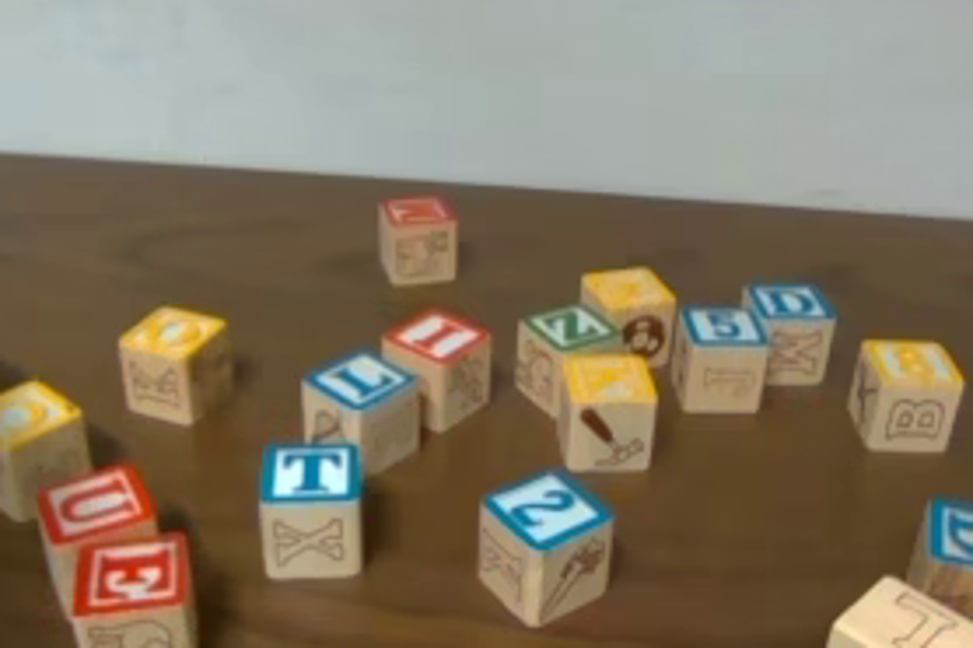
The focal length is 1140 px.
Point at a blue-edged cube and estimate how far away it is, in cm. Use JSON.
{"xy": [313, 474], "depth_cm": 34.8}
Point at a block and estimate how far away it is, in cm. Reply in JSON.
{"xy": [901, 642], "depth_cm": 29.8}
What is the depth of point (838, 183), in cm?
60.3
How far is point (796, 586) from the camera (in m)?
0.356
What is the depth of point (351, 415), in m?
0.384
